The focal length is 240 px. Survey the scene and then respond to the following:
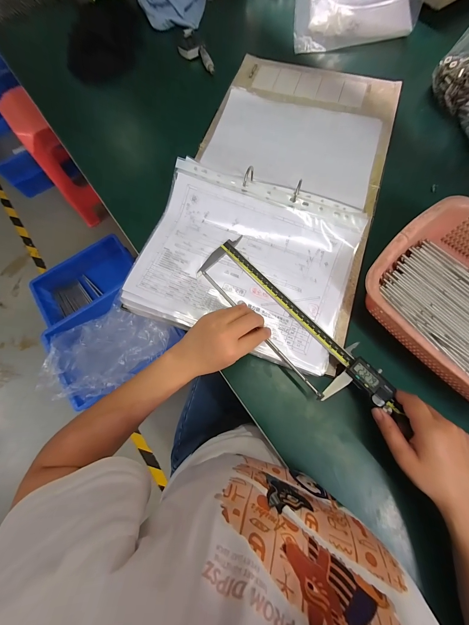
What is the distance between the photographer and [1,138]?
117.9 cm

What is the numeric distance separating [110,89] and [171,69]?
15.9 centimetres

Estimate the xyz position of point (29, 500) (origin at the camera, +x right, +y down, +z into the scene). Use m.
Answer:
(-0.179, 0.163, 0.212)

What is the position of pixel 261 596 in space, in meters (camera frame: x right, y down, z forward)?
(0.017, 0.178, 0.153)

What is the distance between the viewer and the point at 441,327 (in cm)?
34.2

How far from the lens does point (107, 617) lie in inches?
4.85

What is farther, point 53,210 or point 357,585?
point 53,210

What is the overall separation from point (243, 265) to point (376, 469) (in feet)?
1.056

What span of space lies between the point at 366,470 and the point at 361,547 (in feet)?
0.400

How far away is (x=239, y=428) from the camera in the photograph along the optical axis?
0.428 m

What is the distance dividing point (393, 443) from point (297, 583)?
17.8 centimetres

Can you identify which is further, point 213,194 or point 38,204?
point 38,204

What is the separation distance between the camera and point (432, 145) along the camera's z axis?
50.9 centimetres

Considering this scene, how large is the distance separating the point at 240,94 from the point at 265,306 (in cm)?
43.9

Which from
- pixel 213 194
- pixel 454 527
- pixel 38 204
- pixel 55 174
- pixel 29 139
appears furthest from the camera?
pixel 38 204

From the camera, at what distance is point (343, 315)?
0.370 meters

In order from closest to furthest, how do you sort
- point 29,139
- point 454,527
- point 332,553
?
point 332,553 < point 454,527 < point 29,139

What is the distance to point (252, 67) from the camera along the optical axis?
1.697 ft

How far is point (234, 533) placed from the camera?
17.7 centimetres

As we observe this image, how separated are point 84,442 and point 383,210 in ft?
2.592

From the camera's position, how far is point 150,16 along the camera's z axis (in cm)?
55.8

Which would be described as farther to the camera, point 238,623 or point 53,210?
point 53,210

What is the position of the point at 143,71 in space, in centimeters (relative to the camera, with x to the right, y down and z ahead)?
(-20.7, -54.8, 55.2)
